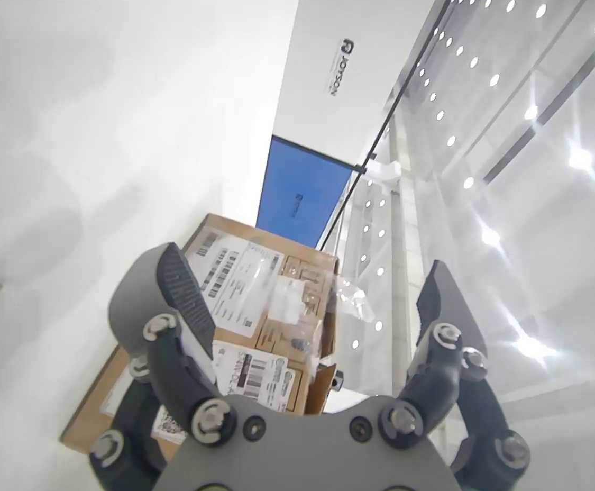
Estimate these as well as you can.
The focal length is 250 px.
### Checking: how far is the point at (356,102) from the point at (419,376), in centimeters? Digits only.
238.4

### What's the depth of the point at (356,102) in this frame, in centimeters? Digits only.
207.0

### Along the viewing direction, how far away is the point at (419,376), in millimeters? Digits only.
73

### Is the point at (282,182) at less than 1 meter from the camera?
No

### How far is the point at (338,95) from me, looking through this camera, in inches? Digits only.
81.6

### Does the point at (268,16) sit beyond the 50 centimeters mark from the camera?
No

